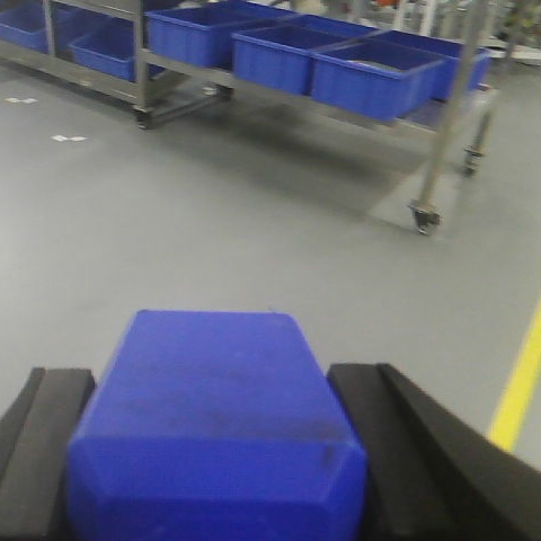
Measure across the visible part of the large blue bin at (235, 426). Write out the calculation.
Actual span ≈ 4.4 cm
Endpoints: (78, 426), (349, 426)
Apparent span = 349 - 78 = 271 px
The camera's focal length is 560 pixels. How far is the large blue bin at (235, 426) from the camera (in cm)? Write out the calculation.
Depth = focal length * actual span / apparent span = 560 * 4.4 / 271 = 9.1 cm
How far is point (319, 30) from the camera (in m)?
2.540
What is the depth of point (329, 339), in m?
1.609
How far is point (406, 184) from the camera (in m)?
2.400
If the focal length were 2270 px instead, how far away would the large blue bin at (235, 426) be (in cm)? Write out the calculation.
Depth = focal length * actual span / apparent span = 2270 * 4.4 / 271 = 36.9 cm
